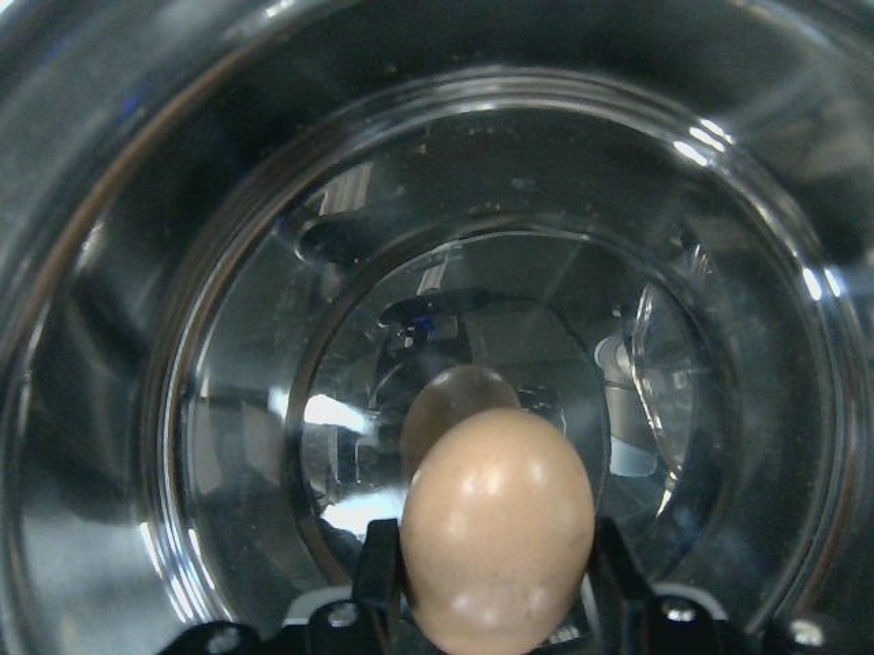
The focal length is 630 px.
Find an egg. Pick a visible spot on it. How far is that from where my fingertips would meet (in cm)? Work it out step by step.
Where the fingertips would meet: at (489, 556), depth: about 16.0 cm
Egg: at (499, 511), depth: about 13.0 cm
Forward = object depth - fingertip depth = 13.0 - 16.0 = -3.0 cm
Right of the fingertips: about 0.0 cm
Down from the fingertips: about -2.0 cm
Straight-line distance = sqrt(forward^2 + right^2 + down^2) = sqrt((-3.0)^2 + 0.0^2 + (-2.0)^2) = 3.6 cm
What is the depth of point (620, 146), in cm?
16.1
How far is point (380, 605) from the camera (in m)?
0.118
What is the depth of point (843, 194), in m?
0.158
